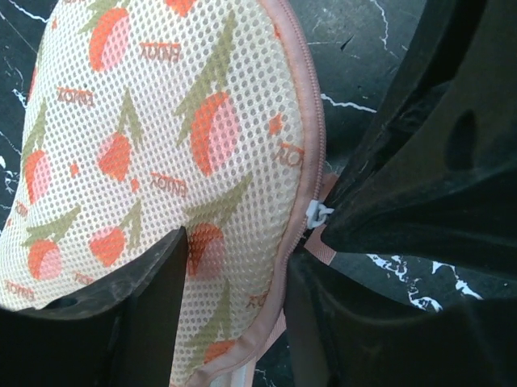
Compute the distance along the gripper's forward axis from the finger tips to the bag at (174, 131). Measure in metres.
The bag at (174, 131): 0.025 metres.
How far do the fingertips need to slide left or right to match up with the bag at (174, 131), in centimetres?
That's 2.2 centimetres left.
